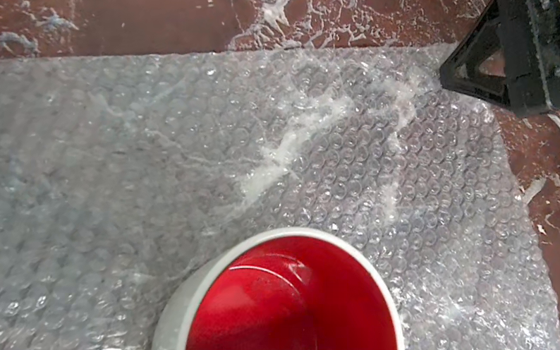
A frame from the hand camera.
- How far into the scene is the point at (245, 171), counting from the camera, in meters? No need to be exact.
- Somewhere near 0.26 meters.
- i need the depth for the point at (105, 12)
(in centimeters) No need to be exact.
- It's 26 centimeters away.
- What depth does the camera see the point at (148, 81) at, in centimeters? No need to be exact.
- 26 centimeters or so.
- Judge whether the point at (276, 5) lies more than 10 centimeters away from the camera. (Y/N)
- Y
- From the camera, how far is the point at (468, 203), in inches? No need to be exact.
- The depth is 12 inches.
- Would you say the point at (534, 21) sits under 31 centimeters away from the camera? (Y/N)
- Y
